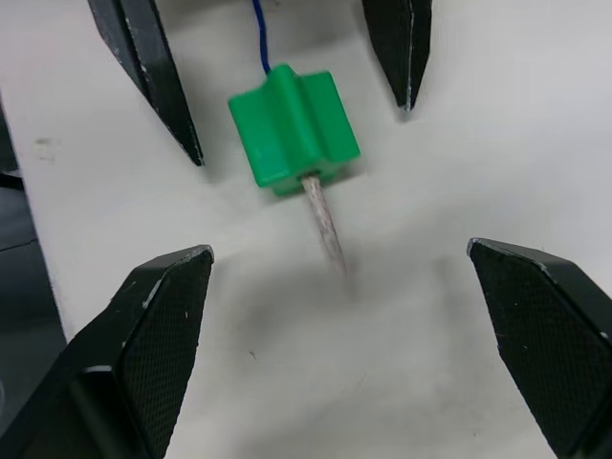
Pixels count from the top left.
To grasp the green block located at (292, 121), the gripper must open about 0.033 meters.
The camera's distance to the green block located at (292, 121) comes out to 0.108 meters.
